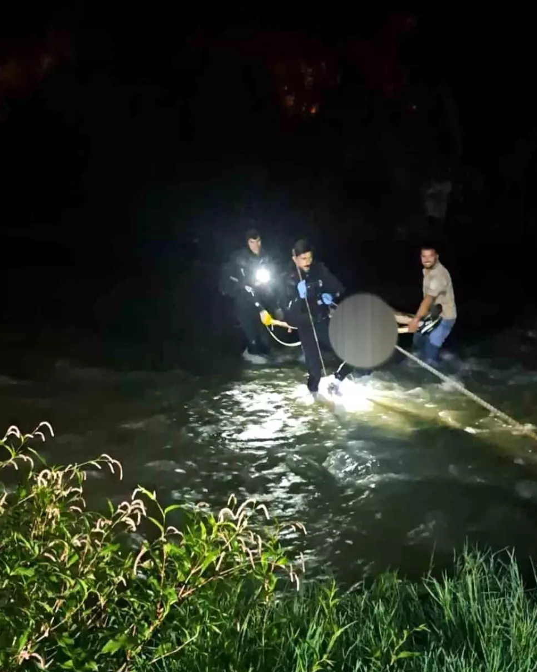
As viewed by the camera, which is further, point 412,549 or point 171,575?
point 412,549

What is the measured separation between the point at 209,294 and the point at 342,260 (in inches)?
287

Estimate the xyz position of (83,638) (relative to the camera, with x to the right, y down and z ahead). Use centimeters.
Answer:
(-78, 128, 328)

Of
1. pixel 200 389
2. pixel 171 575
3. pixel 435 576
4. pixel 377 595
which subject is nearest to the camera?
pixel 171 575

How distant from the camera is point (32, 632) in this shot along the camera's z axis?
303 centimetres

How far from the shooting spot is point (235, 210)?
2857 cm

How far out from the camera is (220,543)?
3.72m

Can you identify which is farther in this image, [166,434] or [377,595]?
[166,434]

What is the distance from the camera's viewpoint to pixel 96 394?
9153mm

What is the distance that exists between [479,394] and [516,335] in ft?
12.2

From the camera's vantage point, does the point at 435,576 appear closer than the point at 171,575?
No

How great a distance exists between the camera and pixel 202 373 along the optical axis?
10.1m

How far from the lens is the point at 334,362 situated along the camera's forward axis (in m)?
10.1

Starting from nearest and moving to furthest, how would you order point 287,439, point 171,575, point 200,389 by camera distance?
point 171,575
point 287,439
point 200,389

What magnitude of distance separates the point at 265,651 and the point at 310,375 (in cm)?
556

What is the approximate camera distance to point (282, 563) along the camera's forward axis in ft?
10.4

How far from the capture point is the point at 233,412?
336 inches

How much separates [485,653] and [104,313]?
1162 centimetres

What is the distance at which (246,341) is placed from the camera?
1186cm

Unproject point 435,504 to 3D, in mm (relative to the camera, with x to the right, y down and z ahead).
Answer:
(1373, 1389, 6358)

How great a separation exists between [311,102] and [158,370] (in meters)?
24.4

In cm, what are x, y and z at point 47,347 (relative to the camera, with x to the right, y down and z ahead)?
(-324, 16, 1140)

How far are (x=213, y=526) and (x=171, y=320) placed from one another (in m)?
10.8
